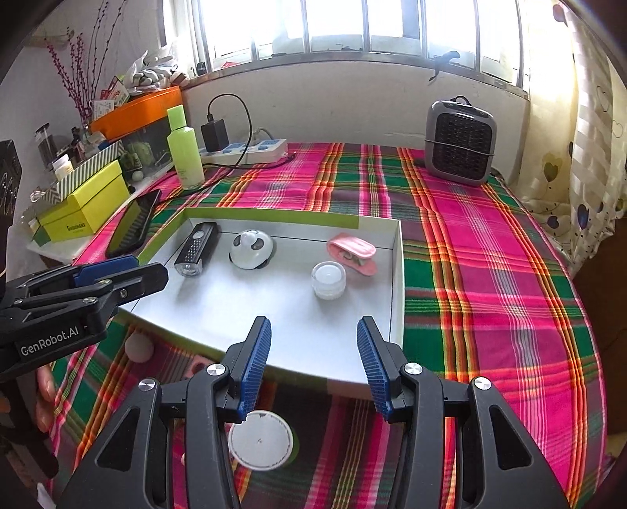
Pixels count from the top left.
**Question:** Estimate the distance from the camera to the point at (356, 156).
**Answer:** Roughly 41.9 centimetres from the viewpoint.

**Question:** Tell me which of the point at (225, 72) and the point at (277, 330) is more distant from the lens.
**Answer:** The point at (225, 72) is farther.

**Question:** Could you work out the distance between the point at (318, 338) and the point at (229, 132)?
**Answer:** I'd say 62.8 centimetres.

